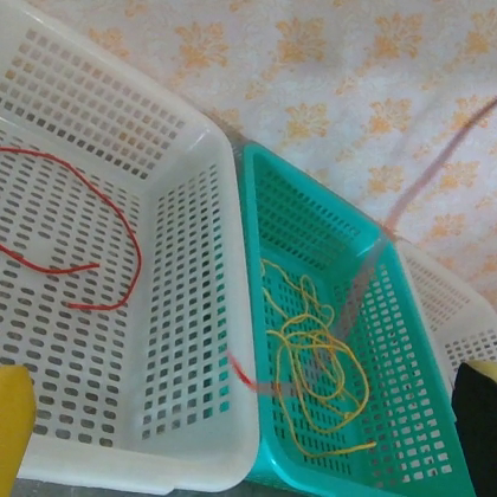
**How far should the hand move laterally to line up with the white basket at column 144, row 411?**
left by 0.07 m

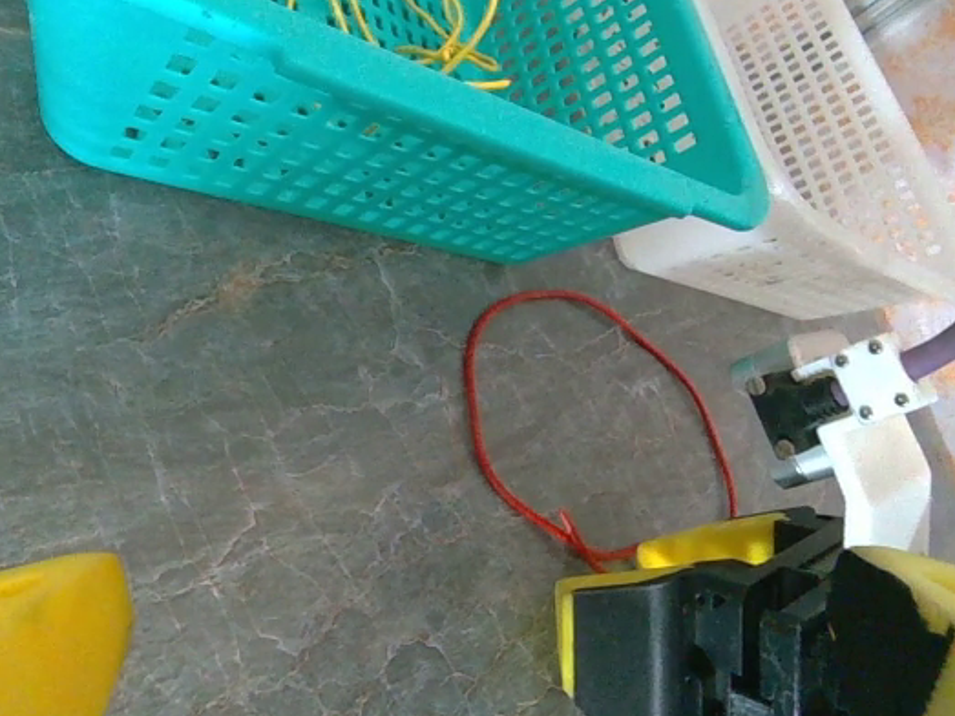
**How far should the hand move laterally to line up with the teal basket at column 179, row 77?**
left by 0.07 m

